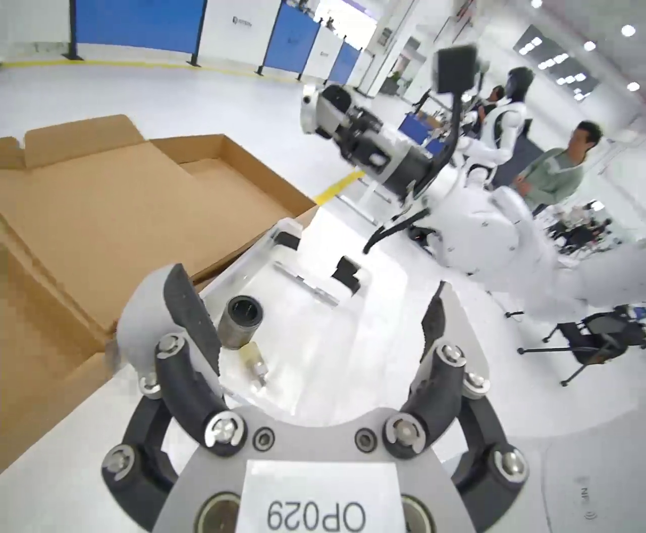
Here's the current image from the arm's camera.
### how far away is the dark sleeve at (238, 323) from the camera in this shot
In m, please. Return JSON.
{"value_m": 0.303}

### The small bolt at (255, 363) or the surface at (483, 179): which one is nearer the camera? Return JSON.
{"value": "small bolt at (255, 363)"}

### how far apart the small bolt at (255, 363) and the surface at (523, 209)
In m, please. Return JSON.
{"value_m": 0.377}

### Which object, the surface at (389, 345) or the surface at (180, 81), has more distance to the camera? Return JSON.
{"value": "surface at (180, 81)"}

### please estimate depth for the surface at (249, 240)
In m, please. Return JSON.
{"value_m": 0.413}

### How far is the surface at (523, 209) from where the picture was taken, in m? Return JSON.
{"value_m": 0.254}

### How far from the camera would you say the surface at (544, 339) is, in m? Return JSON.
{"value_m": 2.441}

